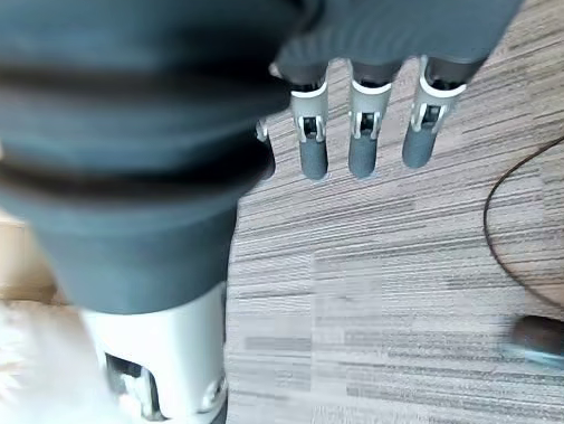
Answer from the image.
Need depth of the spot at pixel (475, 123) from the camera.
approx. 26.2 in
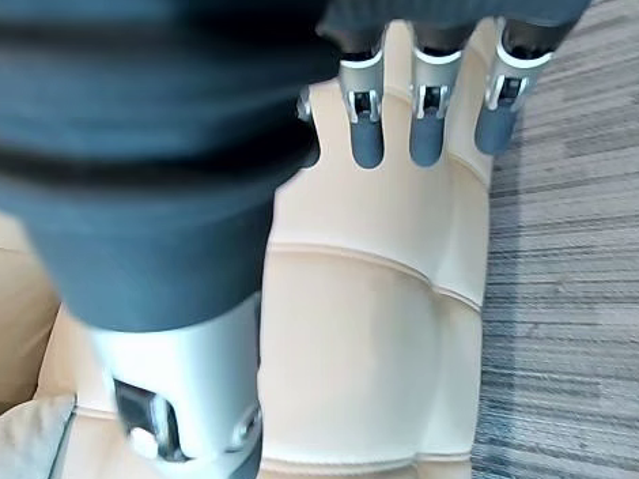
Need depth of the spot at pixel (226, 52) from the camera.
approx. 1.9 in
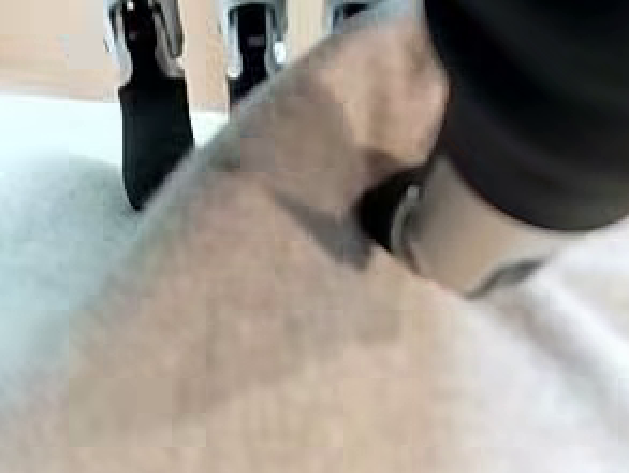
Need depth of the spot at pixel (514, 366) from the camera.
approx. 5.0 in
